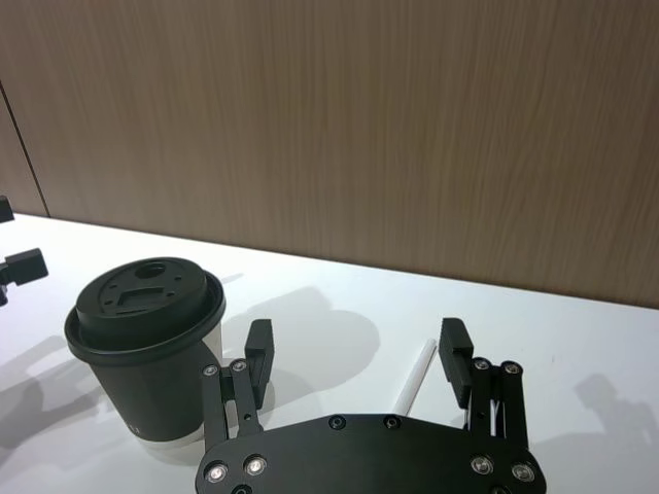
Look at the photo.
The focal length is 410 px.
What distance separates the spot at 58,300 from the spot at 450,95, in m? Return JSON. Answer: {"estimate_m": 0.440}
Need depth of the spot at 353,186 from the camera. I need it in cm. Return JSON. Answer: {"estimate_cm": 43.1}
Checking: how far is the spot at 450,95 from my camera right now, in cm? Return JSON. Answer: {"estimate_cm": 35.7}
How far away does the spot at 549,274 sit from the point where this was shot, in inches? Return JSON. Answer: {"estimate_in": 15.9}
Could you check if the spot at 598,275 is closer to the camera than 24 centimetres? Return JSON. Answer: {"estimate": false}
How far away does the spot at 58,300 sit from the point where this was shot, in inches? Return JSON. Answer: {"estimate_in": 16.6}
